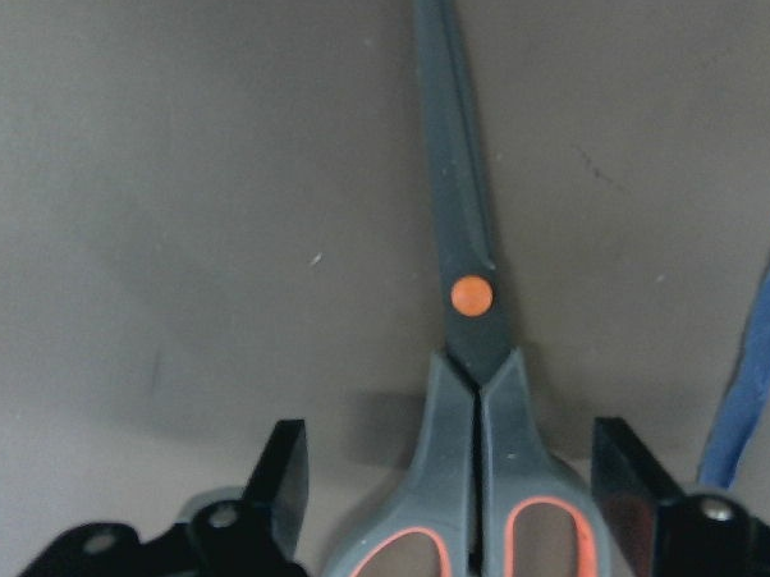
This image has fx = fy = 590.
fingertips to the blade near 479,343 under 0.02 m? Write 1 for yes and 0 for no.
0
